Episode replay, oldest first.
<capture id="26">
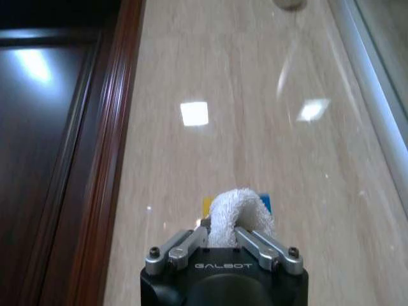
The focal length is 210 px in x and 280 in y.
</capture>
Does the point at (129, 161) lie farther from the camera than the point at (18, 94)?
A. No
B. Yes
A
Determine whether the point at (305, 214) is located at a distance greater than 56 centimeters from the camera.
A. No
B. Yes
A
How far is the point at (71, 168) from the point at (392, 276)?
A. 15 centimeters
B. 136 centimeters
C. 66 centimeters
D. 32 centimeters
C
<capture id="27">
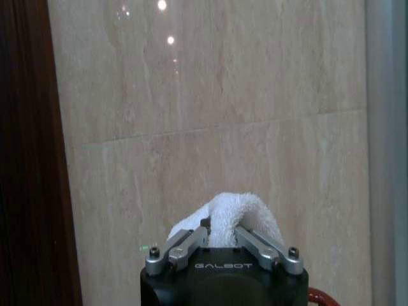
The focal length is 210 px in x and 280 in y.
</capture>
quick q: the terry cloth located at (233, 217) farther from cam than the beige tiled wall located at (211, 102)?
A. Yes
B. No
B
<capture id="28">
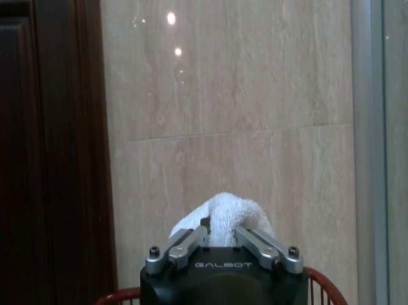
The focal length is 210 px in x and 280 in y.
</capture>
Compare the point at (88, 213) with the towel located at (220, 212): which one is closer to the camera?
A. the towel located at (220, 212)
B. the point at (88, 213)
A
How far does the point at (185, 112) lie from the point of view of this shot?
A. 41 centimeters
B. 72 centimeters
A
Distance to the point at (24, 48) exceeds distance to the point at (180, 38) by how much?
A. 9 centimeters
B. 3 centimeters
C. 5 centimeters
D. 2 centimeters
A
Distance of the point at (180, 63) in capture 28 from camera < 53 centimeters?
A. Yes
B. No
A
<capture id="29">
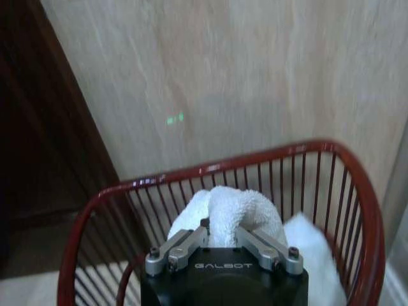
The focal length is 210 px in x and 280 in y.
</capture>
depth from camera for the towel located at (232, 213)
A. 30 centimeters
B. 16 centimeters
B
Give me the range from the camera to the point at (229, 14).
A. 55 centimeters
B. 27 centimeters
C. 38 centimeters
B
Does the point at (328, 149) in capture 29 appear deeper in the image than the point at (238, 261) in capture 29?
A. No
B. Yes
B
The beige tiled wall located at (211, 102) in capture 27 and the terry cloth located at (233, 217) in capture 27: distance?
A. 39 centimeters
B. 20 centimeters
B
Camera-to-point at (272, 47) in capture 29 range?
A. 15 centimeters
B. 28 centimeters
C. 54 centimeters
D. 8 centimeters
B
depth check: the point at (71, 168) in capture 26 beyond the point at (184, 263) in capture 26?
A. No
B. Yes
B
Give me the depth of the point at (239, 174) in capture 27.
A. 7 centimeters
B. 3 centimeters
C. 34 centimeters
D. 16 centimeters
C
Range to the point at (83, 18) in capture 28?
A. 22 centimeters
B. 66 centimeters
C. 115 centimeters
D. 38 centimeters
D
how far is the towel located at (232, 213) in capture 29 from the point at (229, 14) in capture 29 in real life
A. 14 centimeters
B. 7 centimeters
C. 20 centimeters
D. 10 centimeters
C
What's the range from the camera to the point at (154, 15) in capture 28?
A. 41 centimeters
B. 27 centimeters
A
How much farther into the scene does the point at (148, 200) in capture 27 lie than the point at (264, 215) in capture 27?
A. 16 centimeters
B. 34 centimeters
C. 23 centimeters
A
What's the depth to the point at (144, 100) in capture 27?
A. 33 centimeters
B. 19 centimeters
A
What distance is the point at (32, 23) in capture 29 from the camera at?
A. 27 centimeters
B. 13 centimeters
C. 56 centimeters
A
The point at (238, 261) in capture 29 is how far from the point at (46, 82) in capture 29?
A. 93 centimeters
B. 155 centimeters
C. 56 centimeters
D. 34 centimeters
D
